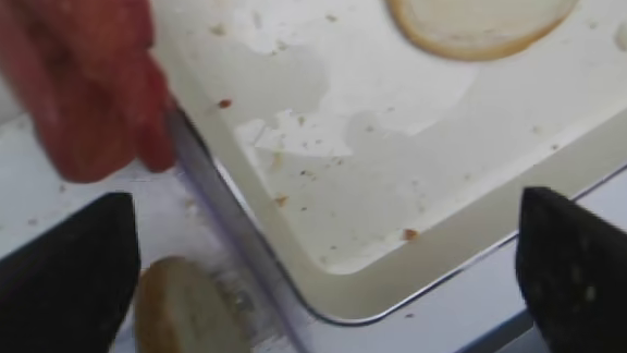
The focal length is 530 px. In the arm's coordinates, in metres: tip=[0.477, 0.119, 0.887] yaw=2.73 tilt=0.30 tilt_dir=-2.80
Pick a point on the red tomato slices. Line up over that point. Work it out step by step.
Red tomato slices: pixel (69, 52)
Spot straight below the gripper: (269, 127)
Offset right in the picture ≈ -0.067 m
Offset up in the picture ≈ 0.035 m
Picture right, in the arm's axes = (cos(yaw), sin(yaw)) = (cos(2.73), sin(2.73)) = (-0.916, 0.400)
Picture up, in the arm's axes = (-sin(yaw), cos(yaw)) = (-0.400, -0.916)
Move = offset right × picture right + offset up × picture up = -0.067 × (-0.916, 0.400) + 0.035 × (-0.400, -0.916) = (0.047, -0.059) m
Target = tip + move = (0.477, 0.119) + (0.047, -0.059) = (0.524, 0.060) m
Distance to move = √(0.047² + (-0.059)²) = 0.075 m
Lined up to begin with (within 0.02 m)? 0.075 ≥ 0.02, so no
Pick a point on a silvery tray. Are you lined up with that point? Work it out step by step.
Silvery tray: pixel (335, 228)
Spot straight below the gripper: (269, 127)
Offset right in the picture ≈ 0.029 m
Offset up in the picture ≈ -0.049 m
Picture right, in the arm's axes = (cos(yaw), sin(yaw)) = (cos(2.73), sin(2.73)) = (-0.916, 0.400)
Picture up, in the arm's axes = (-sin(yaw), cos(yaw)) = (-0.400, -0.916)
Move = offset right × picture right + offset up × picture up = 0.029 × (-0.916, 0.400) + (-0.049) × (-0.400, -0.916) = (-0.007, 0.056) m
Target = tip + move = (0.477, 0.119) + (-0.007, 0.056) = (0.470, 0.175) m
Distance to move = √((-0.007)² + 0.056²) = 0.056 m
Lined up (within 0.02 m)? 0.056 ≥ 0.02, so no
